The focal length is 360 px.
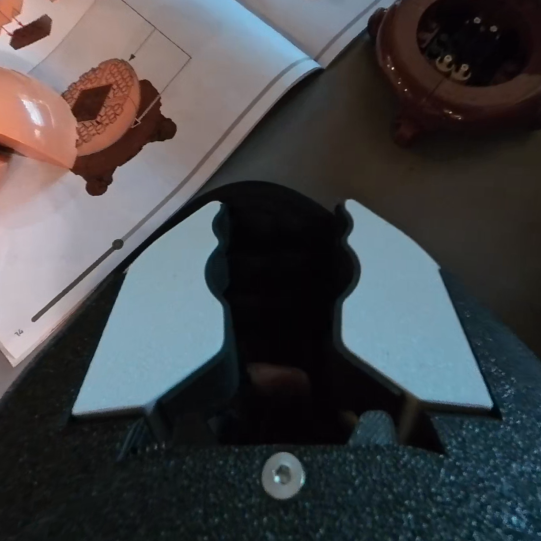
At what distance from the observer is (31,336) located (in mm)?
160

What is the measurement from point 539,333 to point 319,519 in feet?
0.461

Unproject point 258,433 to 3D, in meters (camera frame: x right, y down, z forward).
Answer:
(-0.004, 0.055, 0.133)

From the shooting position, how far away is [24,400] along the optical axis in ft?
0.226

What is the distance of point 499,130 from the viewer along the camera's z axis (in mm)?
157

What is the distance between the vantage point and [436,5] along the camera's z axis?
142 millimetres

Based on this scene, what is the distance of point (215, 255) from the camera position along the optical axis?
10.0cm

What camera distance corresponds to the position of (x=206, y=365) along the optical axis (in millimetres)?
72

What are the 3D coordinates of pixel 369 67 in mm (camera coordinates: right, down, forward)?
(50, -104, 166)

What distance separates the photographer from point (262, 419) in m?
0.133

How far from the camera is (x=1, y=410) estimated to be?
0.068 metres

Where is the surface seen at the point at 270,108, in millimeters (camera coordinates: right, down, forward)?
(0, -81, 167)

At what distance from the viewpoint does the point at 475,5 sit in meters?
0.142
